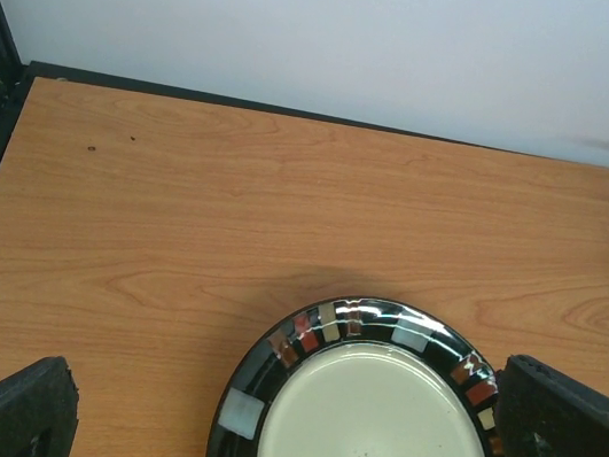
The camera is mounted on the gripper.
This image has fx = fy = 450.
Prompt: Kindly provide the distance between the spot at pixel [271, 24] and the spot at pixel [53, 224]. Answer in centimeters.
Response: They're about 25.4 cm apart.

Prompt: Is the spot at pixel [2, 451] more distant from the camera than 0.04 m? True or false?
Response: true

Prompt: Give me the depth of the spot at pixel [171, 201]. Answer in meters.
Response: Somewhere near 0.379 m.

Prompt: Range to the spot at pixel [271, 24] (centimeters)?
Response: It's roughly 40.0 cm from the lens.

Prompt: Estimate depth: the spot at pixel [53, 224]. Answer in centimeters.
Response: About 34.1 cm.

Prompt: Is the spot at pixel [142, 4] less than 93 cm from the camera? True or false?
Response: true

